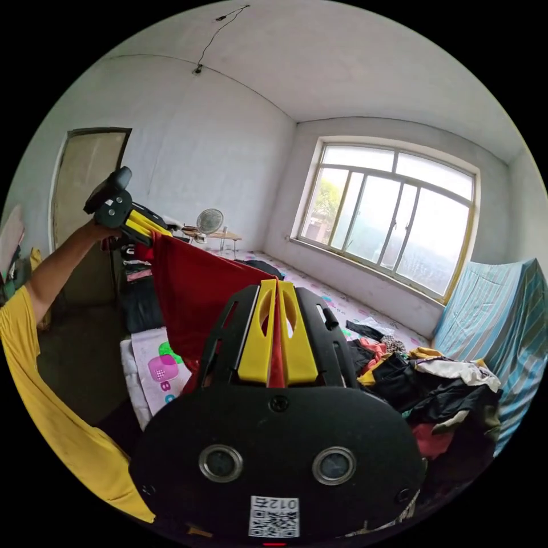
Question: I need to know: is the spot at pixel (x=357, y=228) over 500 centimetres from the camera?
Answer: no

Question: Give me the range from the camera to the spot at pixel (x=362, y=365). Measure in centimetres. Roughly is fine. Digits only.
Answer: 83

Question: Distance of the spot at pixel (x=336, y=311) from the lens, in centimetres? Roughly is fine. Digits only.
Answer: 170

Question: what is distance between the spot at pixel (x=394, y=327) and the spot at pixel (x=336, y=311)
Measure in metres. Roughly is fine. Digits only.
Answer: 0.87

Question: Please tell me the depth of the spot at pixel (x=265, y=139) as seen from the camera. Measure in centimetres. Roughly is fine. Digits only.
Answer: 216

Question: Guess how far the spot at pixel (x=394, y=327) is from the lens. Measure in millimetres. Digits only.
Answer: 1636

